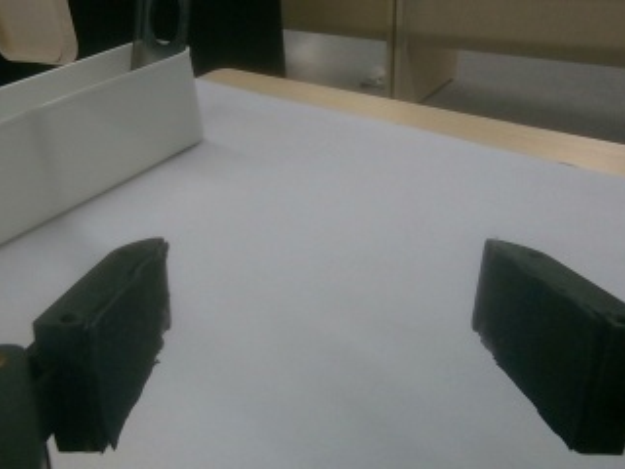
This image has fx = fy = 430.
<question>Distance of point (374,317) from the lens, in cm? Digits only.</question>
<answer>25.5</answer>
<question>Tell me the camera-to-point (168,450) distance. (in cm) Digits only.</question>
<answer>20.1</answer>
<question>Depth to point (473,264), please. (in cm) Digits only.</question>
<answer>28.2</answer>
